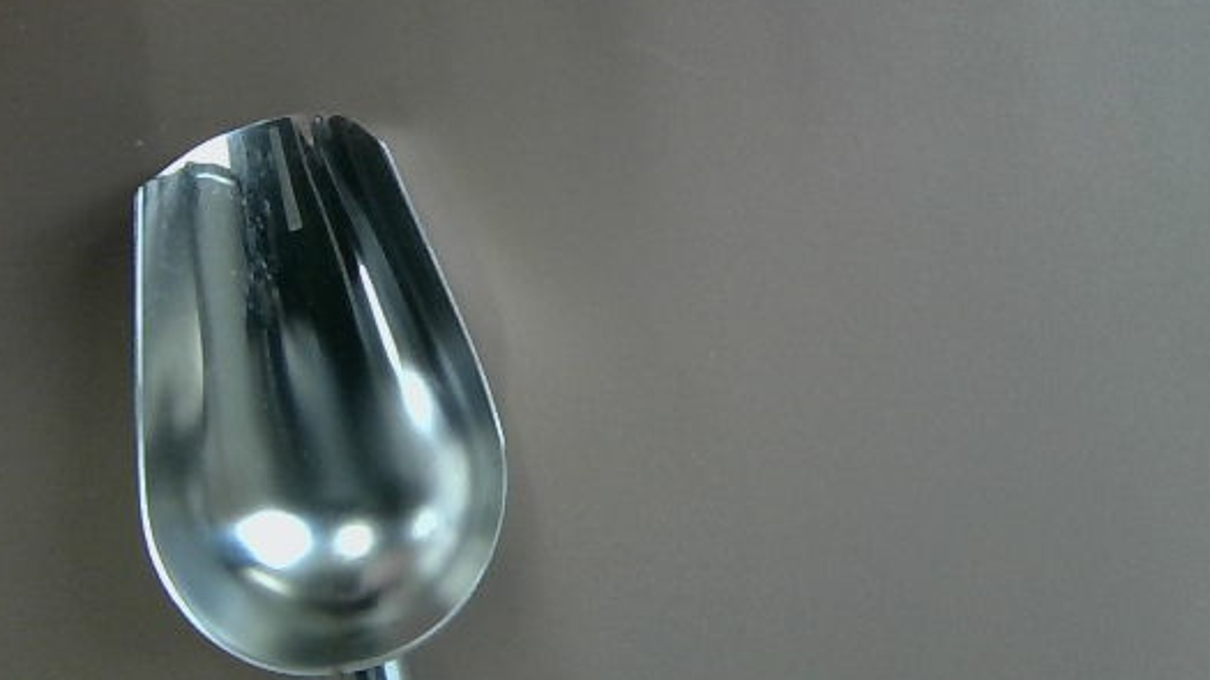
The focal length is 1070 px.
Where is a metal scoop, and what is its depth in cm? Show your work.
Location: (314, 395)
Opposite edges: (311, 118), (326, 674)
Apparent size = √((326 − 311)² + (674 − 118)²) = 556 px
Physical size ≈ 14.9 cm
Distance from the camera = focal length × physical size ÷ apparent size = 1070 × 14.9 ÷ 556 = 28.7 cm
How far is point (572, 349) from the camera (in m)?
0.318
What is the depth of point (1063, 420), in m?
0.325
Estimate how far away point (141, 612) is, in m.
0.325
